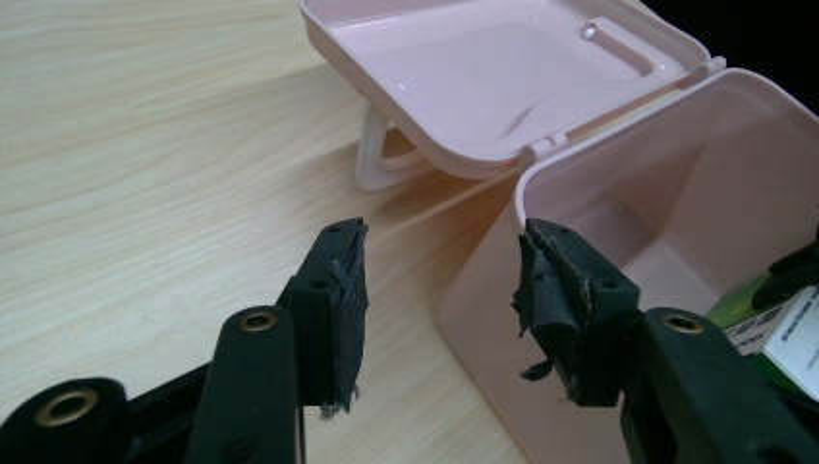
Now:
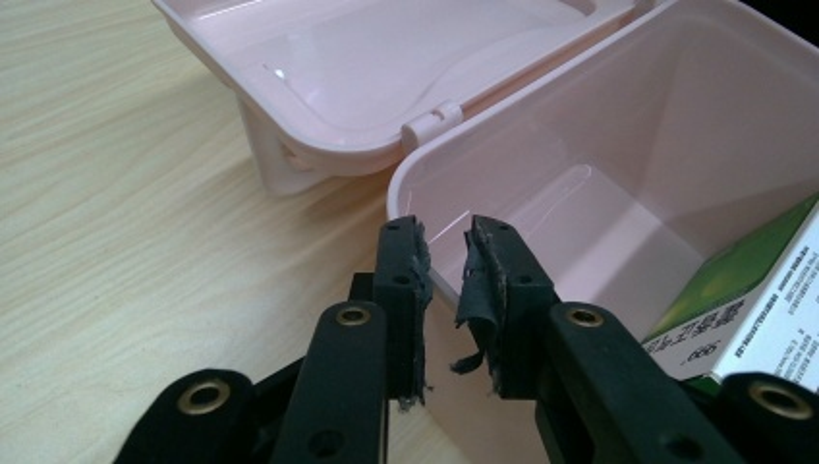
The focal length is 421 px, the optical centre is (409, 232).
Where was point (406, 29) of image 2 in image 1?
[500, 68]
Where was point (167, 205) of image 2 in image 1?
[267, 185]
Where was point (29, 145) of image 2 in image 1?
[154, 117]
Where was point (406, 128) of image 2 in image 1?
[528, 147]
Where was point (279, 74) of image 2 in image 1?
[401, 87]
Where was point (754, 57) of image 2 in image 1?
[779, 130]
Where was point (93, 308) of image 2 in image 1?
[205, 262]
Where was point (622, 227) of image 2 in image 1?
[647, 258]
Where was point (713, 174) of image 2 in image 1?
[732, 223]
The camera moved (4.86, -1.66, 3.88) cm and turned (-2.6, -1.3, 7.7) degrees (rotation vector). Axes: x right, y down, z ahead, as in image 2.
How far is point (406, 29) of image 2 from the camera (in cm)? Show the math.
In image 1: (500, 68)
Lens distortion: small
Corrected for the turn = (500, 68) rotated by (2.6, 1.3, -7.7) degrees = (487, 33)
Shift in x = 487 − 406 = 81 px
Pixels from centre = 487 − 409 = 78 px
Depth = (focal length × move right − pixels from centre × move ahead) / shift = (421 × 4.86 − 78 × 3.88) / 81 = (2046.06 − 302.64) / 81 = 1743.42 / 81 = 21.5 cm
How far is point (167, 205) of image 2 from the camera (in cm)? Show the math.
In image 1: (267, 185)
Lens distortion: small
Corrected for the turn = (267, 185) rotated by (2.6, 1.3, -7.7) degrees = (271, 185)
Shift in x = 271 − 167 = 104 px
Pixels from centre = 271 − 409 = -138 px
Depth = (focal length × move right − pixels from centre × move ahead) / shift = (421 × 4.86 − (-138) × 3.88) / 104 = (2046.06 − (-535.44)) / 104 = 2581.5 / 104 = 24.8 cm
